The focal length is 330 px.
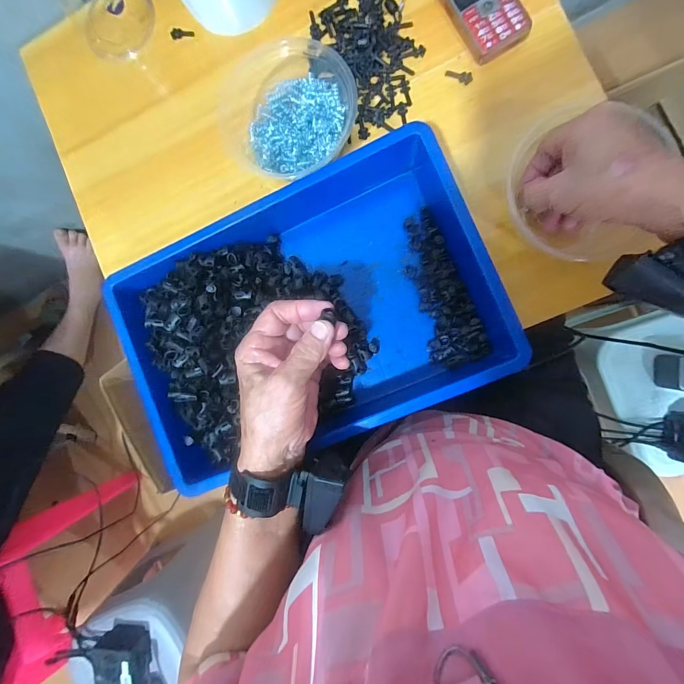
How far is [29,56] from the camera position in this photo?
41.0 cm

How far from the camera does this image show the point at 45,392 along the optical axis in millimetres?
859

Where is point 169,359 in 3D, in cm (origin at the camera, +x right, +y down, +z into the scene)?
(-17.9, 1.8, 34.4)

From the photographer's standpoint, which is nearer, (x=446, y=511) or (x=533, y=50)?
(x=446, y=511)

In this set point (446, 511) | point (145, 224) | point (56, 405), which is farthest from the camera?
point (56, 405)

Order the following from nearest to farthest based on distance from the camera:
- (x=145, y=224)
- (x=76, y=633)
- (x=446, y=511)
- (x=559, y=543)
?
(x=559, y=543), (x=446, y=511), (x=145, y=224), (x=76, y=633)

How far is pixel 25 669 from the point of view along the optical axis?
0.64 meters

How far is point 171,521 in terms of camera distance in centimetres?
97.5

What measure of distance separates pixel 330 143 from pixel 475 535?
372 mm

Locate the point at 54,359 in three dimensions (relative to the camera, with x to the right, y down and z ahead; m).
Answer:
(-0.745, 0.046, 0.857)

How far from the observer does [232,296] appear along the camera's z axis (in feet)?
1.15

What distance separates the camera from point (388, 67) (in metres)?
0.37

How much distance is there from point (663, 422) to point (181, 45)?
877 millimetres

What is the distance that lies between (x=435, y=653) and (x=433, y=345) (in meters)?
0.25

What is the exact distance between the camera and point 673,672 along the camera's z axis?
0.13 meters

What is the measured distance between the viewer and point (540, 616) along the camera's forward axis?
0.16 m

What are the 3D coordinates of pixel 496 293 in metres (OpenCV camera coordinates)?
(0.139, -0.044, 0.297)

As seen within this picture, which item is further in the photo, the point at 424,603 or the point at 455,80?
the point at 455,80

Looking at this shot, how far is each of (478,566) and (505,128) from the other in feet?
1.30

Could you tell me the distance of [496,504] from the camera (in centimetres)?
22.8

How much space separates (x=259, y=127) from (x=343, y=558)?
421 mm

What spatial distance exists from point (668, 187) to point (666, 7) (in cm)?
107.3

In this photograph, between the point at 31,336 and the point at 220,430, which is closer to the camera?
the point at 220,430
